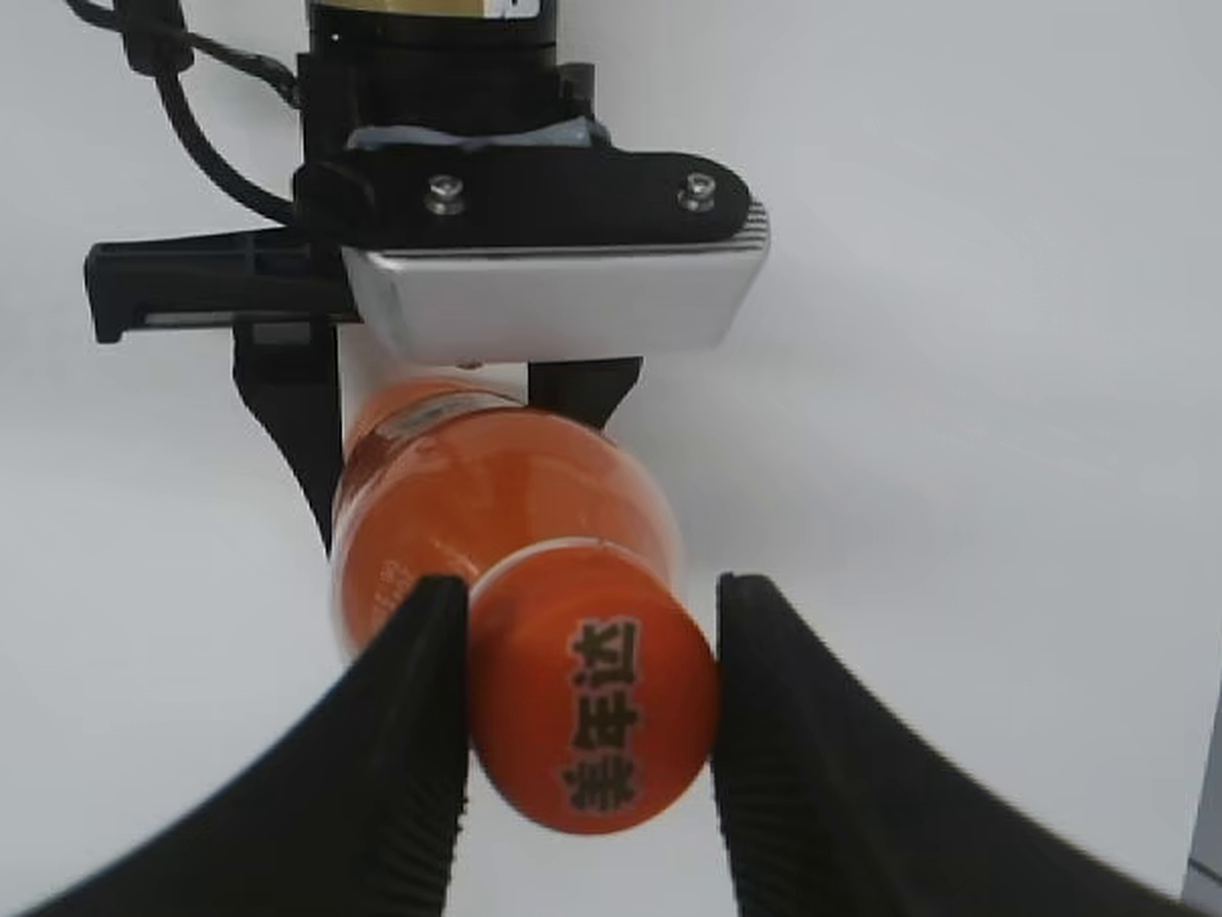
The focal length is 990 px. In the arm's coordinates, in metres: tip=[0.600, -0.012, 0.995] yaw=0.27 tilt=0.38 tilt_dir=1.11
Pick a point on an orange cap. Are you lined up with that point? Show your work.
Orange cap: pixel (597, 691)
Spot straight below the gripper: (595, 657)
Offset right in the picture ≈ -0.004 m
Offset up in the picture ≈ 0.001 m
Picture right, in the arm's axes = (cos(yaw), sin(yaw)) = (cos(0.27), sin(0.27)) = (0.964, 0.267)
Picture up, in the arm's axes = (-sin(yaw), cos(yaw)) = (-0.267, 0.964)
Move = offset right × picture right + offset up × picture up = -0.004 × (0.964, 0.267) + 0.001 × (-0.267, 0.964) = (-0.004, 0.000) m
New position = tip + move = (0.600, -0.012) + (-0.004, 0.000) = (0.596, -0.012) m
Distance to move = √((-0.004)² + 0.000²) = 0.004 m
Lined up (within 0.02 m)? 0.004 < 0.02, so yes
